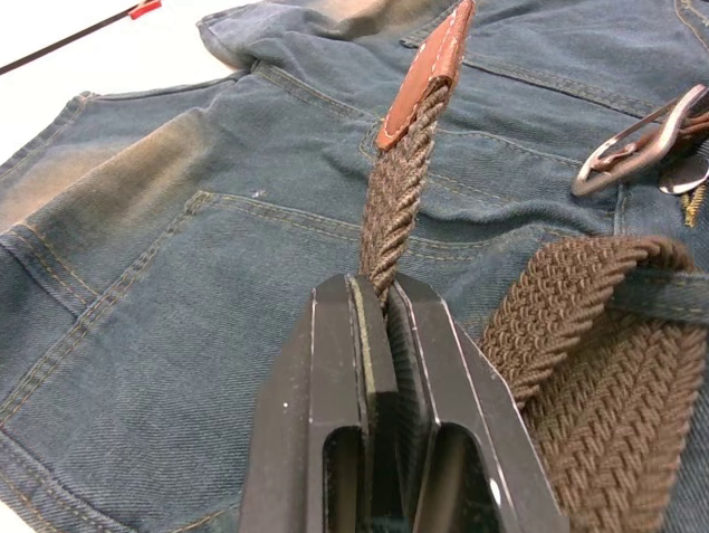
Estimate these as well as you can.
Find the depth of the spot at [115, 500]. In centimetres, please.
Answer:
13.5
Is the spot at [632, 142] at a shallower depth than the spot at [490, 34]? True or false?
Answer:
True.
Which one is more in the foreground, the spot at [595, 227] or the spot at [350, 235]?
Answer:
spot at [595, 227]
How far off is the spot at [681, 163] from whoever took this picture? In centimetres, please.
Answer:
16.5
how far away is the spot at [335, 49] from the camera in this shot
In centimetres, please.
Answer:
28.7
